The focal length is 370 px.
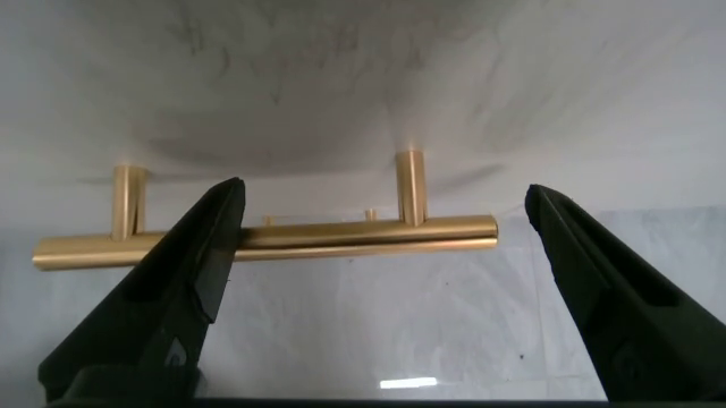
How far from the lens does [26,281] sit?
1.726 feet

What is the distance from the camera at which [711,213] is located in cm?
56.6

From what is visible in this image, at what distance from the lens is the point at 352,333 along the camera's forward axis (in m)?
0.538

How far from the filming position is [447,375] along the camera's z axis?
1.733ft

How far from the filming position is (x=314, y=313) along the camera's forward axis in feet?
1.777

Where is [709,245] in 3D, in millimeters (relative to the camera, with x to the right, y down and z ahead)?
(530, 64, 560)

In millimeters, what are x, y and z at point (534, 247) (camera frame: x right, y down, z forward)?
(263, 67, 561)

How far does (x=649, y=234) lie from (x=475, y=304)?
29.1 cm

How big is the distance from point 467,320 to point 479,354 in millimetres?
50

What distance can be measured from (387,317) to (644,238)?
1.353 feet

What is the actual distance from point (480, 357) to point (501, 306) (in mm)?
80

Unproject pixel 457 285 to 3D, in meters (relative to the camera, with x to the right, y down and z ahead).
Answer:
(0.143, 0.122, 0.552)

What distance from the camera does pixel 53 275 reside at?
52.9cm

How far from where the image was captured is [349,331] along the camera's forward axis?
53.8 centimetres

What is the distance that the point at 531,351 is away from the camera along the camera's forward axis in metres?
0.535

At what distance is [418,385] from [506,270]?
213mm

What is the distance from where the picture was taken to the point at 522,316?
21.43 inches

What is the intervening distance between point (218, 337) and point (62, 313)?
224mm
